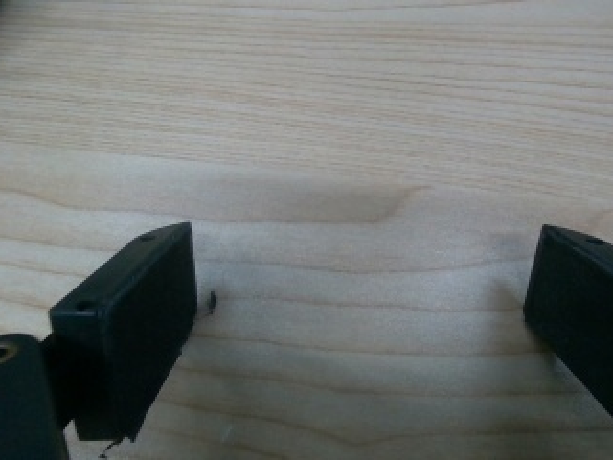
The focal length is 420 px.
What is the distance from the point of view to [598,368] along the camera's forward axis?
0.230ft

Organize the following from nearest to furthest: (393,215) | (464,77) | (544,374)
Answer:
(544,374), (393,215), (464,77)

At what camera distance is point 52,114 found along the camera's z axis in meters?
0.136

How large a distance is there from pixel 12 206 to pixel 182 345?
6.7cm

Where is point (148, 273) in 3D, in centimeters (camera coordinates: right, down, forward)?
(-2.7, 0.8, 7.3)

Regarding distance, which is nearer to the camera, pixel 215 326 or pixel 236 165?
pixel 215 326

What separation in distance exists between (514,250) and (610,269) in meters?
0.042

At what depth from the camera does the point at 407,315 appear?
102 mm

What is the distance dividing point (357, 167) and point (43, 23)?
5.19 inches

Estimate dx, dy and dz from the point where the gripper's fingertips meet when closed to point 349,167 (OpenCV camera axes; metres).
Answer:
(0.001, -0.027, 0.011)

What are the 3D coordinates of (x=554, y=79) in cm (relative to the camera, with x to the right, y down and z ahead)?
(8.4, -5.1, 13.8)

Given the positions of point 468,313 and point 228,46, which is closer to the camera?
point 468,313

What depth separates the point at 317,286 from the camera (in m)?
0.106

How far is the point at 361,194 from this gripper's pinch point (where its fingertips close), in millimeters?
20

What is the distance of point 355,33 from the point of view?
150 millimetres

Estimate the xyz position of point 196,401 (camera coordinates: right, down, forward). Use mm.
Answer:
(-25, 39, 94)

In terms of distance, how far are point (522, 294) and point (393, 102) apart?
0.232 ft

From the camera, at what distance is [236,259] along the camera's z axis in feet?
0.362

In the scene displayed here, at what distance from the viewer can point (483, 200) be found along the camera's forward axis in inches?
4.59

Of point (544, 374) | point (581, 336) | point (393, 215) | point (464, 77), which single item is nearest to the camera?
point (581, 336)

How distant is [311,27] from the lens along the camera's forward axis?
0.499 feet

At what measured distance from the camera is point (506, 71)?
14.0 cm

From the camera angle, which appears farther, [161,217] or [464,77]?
[464,77]

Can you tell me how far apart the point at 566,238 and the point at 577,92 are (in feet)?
0.273

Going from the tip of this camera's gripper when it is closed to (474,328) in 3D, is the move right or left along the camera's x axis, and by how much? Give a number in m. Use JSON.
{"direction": "right", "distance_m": 0.029}

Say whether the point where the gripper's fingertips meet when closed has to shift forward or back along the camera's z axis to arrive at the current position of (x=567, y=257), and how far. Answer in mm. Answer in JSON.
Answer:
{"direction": "back", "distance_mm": 35}

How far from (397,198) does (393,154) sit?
0.051 feet
